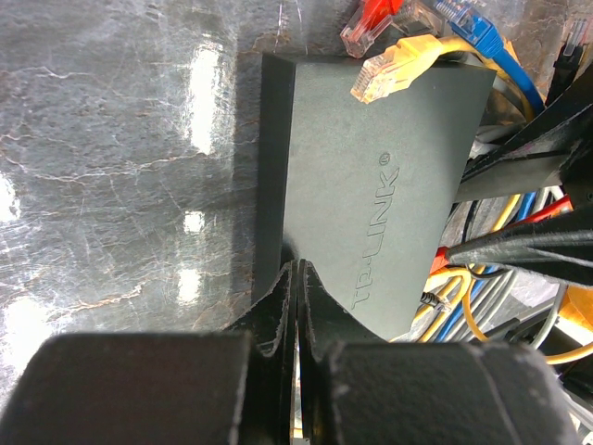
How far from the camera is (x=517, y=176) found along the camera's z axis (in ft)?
0.68

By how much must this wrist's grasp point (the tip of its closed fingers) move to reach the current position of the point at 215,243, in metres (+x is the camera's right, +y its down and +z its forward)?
(-0.036, -0.010, 0.011)

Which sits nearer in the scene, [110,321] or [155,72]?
[155,72]

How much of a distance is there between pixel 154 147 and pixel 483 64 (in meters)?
0.14

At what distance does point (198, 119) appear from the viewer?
0.422 ft

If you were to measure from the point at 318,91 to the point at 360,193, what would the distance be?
0.160ft

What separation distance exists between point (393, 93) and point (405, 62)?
0.045 feet

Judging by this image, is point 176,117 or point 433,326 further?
point 433,326

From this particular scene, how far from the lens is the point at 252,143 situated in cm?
14.5

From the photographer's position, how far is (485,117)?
0.21 metres

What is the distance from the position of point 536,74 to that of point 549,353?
1.575ft

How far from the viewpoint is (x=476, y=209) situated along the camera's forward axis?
269mm

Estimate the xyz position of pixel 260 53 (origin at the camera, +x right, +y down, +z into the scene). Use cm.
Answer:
(-1.5, -6.0, 12.8)

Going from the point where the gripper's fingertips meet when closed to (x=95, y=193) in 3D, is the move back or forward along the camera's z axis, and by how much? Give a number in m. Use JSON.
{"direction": "back", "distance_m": 0.027}

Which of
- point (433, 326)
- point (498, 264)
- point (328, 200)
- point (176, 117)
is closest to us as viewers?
point (176, 117)

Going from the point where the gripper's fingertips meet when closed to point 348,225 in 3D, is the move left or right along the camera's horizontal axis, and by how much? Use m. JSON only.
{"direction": "right", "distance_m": 0.022}

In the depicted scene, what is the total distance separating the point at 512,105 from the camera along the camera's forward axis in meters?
0.21

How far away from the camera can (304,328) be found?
3.34 inches

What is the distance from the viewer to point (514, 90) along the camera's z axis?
0.18 metres

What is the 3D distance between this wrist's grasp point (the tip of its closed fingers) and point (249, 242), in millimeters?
33

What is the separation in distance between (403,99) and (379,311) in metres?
0.12

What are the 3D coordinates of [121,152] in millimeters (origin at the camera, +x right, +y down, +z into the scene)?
(-60, -24, 121)

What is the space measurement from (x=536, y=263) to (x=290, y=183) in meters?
0.16

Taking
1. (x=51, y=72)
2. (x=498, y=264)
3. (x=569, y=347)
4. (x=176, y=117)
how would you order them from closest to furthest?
(x=51, y=72) → (x=176, y=117) → (x=498, y=264) → (x=569, y=347)

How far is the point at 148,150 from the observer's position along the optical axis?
0.410ft

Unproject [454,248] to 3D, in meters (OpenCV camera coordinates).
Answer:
(0.088, 0.014, 0.209)
